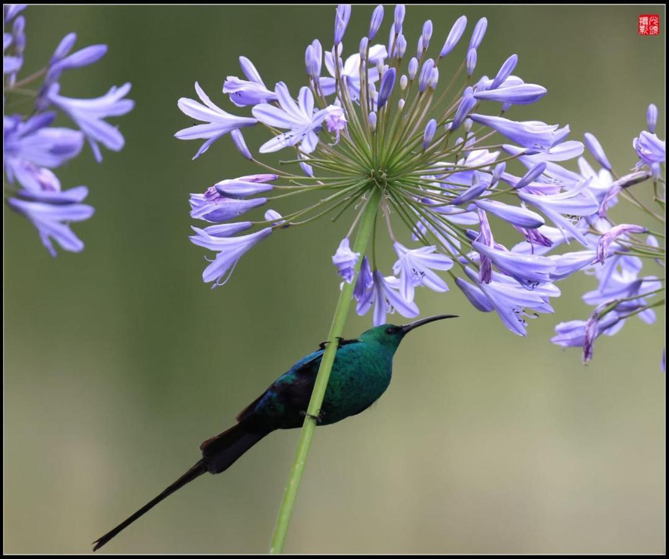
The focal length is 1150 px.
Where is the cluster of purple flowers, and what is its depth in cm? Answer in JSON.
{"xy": [413, 172], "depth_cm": 55.3}
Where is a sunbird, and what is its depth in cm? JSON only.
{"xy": [294, 402], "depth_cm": 58.0}
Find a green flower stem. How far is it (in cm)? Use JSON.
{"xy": [323, 377], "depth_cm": 50.3}
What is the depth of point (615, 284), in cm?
64.1
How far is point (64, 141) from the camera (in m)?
0.394
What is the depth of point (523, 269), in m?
0.527
